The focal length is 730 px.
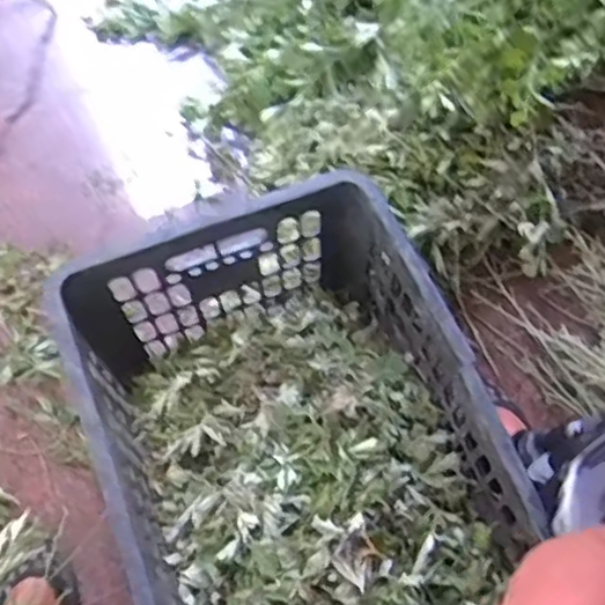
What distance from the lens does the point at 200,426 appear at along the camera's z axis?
777mm

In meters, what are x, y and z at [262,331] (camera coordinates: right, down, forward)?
(-0.049, 0.036, 0.900)

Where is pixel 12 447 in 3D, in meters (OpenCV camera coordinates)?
(-0.350, 0.176, 0.901)

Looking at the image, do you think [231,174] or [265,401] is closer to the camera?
[265,401]

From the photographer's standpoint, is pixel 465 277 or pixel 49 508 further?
pixel 465 277

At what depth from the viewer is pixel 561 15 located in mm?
994

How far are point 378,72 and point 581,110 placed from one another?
0.937ft

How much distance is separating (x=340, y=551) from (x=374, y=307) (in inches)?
12.58

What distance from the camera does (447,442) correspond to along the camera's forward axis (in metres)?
0.760

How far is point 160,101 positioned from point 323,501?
742 millimetres

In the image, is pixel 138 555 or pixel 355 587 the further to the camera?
pixel 355 587

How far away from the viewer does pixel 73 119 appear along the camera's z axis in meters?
1.108

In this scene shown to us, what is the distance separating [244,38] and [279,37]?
7.9 cm

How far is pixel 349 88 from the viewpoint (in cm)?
105.9

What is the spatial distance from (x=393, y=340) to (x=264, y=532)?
0.271m

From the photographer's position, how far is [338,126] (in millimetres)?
1016

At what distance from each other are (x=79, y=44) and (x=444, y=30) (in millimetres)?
591

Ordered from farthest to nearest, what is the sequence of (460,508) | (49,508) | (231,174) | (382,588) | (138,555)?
(231,174), (49,508), (460,508), (382,588), (138,555)

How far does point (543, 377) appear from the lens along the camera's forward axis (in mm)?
934

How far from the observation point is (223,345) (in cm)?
90.8

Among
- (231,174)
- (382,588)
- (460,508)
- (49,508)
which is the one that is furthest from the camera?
(231,174)

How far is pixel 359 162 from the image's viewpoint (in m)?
0.995

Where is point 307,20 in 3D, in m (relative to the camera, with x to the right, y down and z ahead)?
(0.009, -0.412, 1.075)
